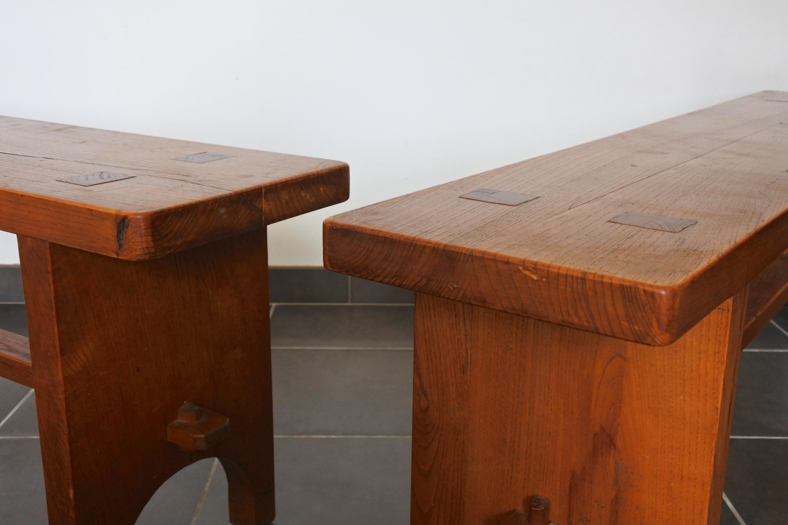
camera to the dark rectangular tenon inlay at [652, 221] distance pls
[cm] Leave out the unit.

84.8

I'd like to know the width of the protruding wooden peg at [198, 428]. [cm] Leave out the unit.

5.5

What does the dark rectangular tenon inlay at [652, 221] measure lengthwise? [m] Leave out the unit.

0.065

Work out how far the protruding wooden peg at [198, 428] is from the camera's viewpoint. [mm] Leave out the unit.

1008

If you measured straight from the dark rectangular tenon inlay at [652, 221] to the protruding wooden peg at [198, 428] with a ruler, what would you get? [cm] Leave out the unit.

43.5

